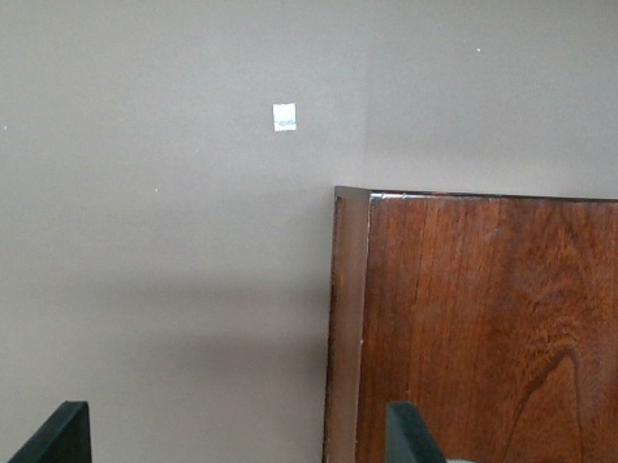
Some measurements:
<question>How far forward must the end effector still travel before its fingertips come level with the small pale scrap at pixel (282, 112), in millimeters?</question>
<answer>414</answer>
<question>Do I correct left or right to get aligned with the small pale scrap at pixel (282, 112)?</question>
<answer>right</answer>
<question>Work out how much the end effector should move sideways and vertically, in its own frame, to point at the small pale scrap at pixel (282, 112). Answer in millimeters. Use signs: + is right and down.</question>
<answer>(23, -157)</answer>
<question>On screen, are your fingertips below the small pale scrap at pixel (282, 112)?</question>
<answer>yes</answer>
